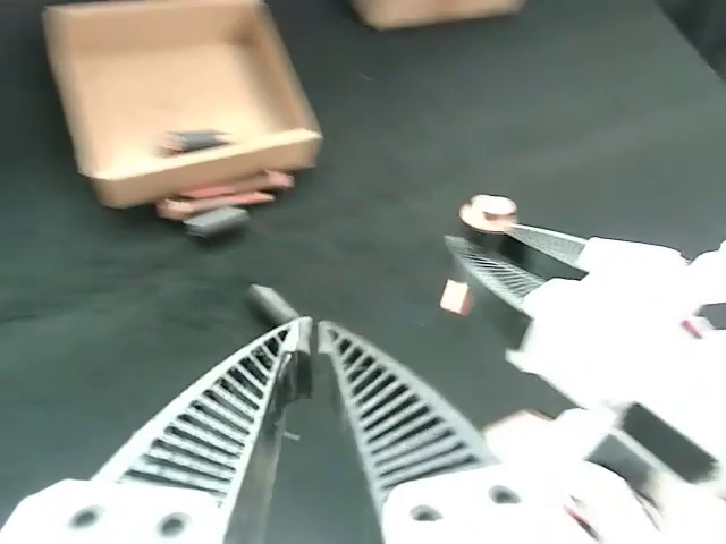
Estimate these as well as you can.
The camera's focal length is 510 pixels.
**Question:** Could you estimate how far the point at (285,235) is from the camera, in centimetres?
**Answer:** It's roughly 38.0 centimetres from the lens.

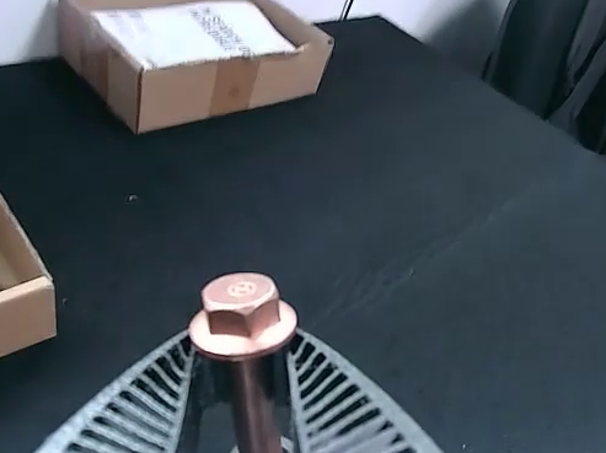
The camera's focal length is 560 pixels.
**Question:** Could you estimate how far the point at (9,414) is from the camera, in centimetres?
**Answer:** It's roughly 22.7 centimetres from the lens.

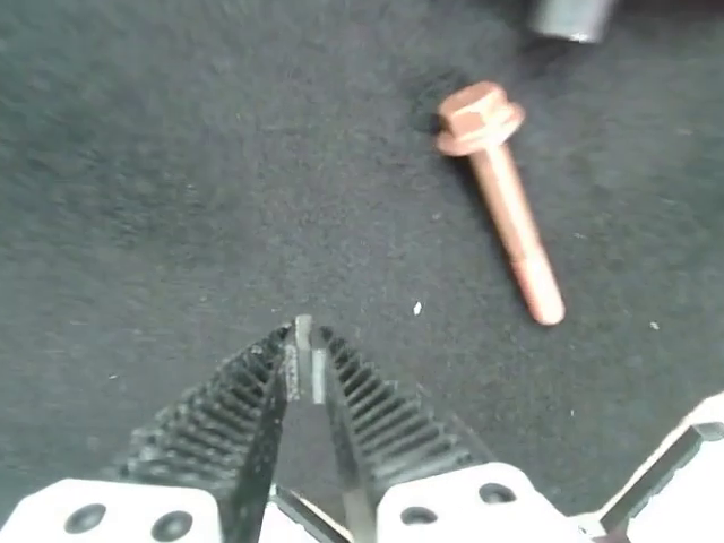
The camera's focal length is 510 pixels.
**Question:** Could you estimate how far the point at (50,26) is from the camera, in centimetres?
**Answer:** It's roughly 11.7 centimetres from the lens.

